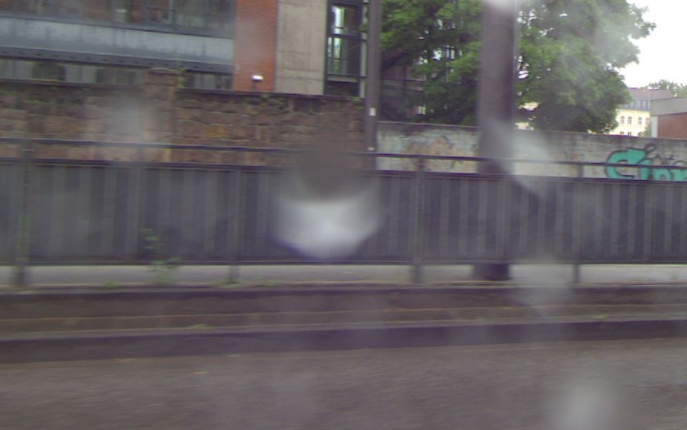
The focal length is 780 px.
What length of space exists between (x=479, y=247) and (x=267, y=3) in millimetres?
17931

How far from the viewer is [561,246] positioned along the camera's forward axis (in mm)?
6951

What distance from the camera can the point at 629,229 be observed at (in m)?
6.74

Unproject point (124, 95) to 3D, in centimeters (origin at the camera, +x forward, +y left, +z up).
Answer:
(1509, 388, 211)

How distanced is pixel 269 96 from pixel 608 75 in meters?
11.7

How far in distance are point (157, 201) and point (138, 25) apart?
17412mm

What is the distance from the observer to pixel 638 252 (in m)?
6.81

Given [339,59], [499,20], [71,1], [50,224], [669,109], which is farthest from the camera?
[669,109]

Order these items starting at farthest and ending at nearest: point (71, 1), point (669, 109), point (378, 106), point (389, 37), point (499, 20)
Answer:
point (669, 109), point (389, 37), point (71, 1), point (378, 106), point (499, 20)

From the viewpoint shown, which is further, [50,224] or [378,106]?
[378,106]

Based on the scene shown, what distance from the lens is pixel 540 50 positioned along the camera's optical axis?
814 inches

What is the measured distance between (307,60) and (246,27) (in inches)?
168

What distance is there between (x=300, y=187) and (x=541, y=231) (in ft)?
6.72

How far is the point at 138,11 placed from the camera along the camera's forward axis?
73.4 ft

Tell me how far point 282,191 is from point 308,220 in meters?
0.29

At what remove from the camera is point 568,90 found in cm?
2126

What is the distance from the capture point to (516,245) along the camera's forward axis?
6999 mm

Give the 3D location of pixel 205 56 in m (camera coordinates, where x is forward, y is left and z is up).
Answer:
(22.65, 3.75, 4.29)

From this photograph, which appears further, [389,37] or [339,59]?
[339,59]

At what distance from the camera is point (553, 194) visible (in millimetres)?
6603

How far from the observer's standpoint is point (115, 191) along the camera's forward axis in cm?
608

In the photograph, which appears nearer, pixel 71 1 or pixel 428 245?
pixel 428 245

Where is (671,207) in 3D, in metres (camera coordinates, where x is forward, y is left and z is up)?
(6.75, -2.97, 0.04)
